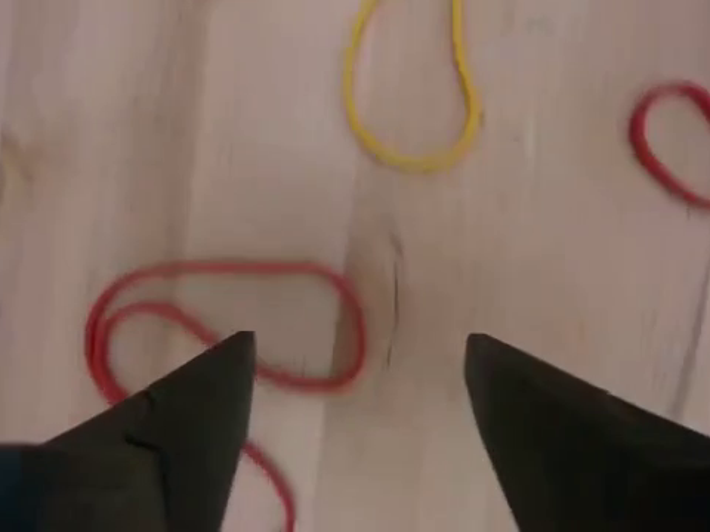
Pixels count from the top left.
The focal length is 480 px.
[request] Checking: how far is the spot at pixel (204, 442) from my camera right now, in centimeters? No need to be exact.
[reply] 7 cm.
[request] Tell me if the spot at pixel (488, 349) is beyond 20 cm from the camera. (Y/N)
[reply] N.
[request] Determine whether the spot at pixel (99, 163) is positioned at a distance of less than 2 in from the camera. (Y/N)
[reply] N.
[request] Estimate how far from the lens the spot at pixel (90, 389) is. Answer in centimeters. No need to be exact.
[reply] 12 cm.
